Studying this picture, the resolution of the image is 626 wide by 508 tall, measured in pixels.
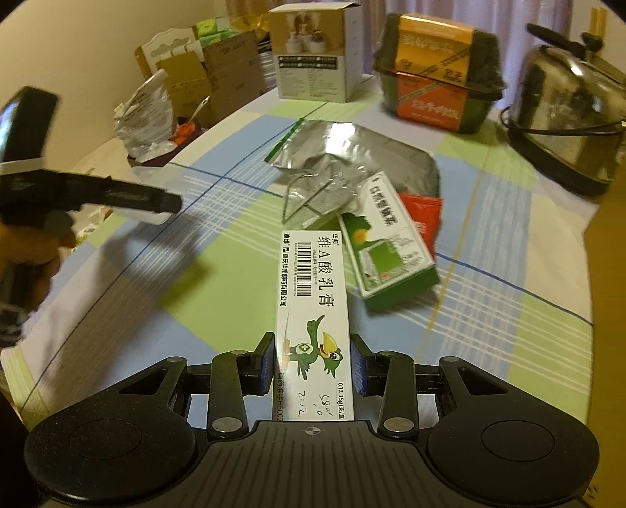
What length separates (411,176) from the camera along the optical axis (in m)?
0.27

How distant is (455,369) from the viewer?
0.08m

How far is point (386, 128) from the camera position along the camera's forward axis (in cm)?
38.7

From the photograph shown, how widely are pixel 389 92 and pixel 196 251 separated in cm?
35.6

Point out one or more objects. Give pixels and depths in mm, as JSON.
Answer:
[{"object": "green spray box", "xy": [385, 244], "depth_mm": 211}, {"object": "checked worktop", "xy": [156, 305], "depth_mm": 238}, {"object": "white ointment box", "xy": [313, 308], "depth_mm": 144}]

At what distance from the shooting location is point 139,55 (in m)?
0.84

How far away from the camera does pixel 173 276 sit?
25.7cm

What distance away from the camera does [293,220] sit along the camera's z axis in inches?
10.33

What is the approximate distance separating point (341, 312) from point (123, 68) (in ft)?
5.76

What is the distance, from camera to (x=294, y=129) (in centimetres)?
31.8

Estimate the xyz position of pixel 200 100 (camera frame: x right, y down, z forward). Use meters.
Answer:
(-0.437, -0.663, 0.938)

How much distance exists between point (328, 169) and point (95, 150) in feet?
5.18

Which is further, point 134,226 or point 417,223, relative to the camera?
point 134,226

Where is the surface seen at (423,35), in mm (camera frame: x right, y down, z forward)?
(145, -311, 271)

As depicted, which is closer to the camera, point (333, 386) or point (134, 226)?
point (333, 386)

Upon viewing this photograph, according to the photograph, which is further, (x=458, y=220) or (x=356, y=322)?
(x=458, y=220)

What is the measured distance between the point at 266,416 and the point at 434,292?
0.529ft

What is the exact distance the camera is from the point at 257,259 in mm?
262
